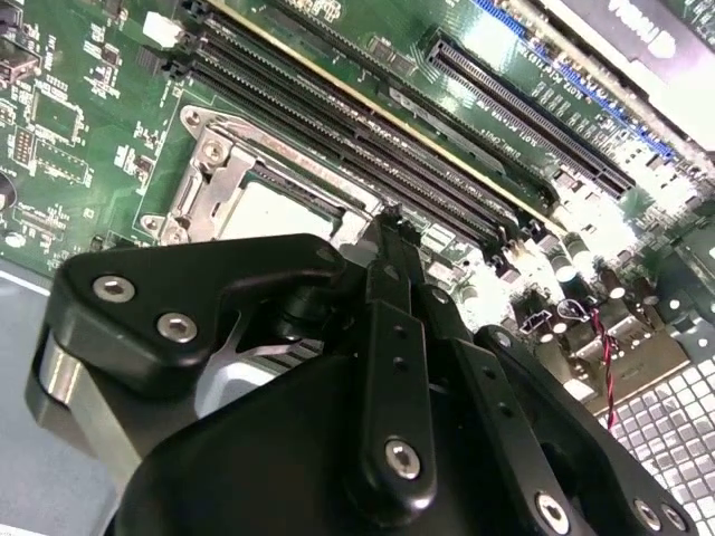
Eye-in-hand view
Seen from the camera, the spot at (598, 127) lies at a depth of 15.6 centimetres.
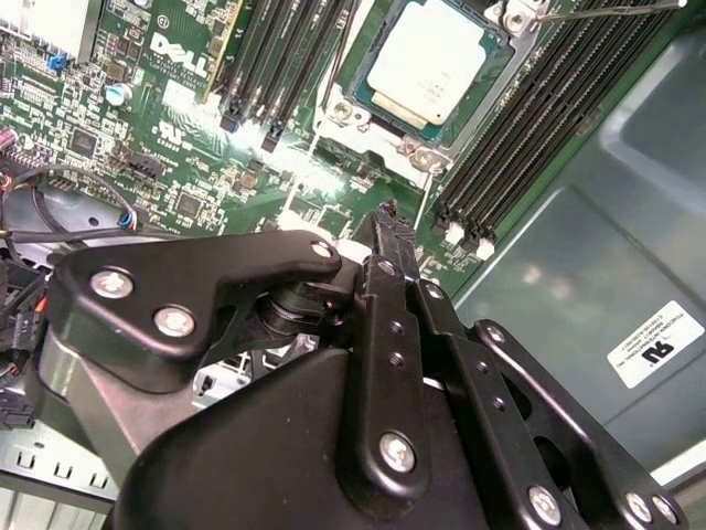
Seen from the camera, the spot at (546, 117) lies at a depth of 21.0 centimetres.
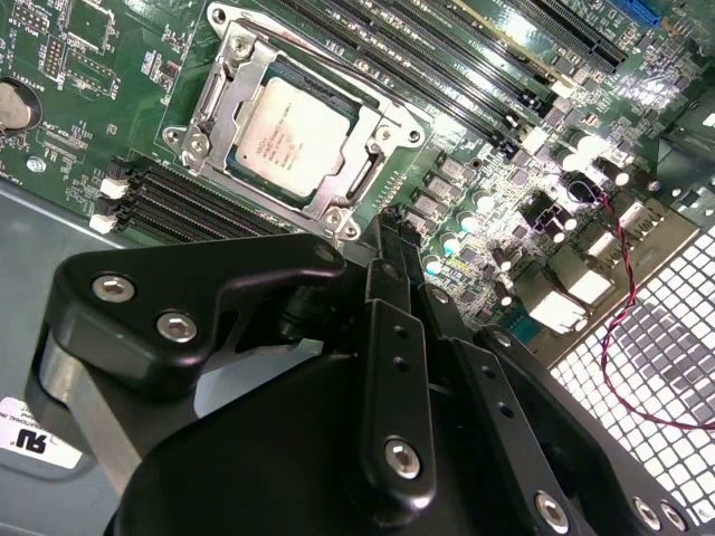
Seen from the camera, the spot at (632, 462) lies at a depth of 8.8 centimetres.
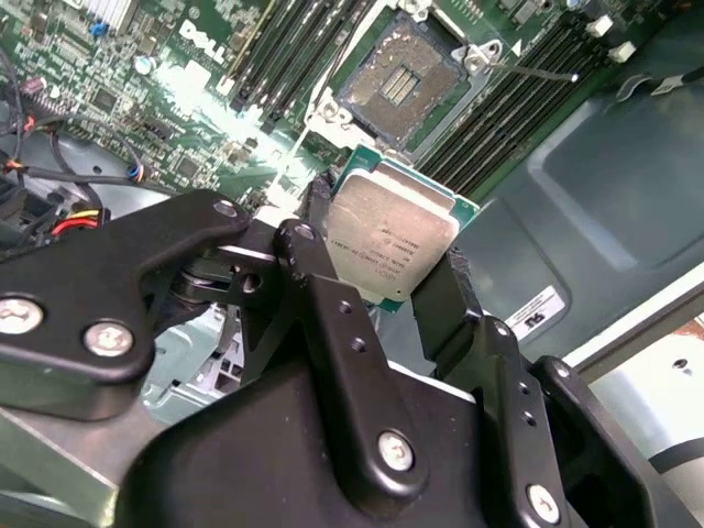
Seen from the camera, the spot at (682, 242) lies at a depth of 16.3 centimetres.
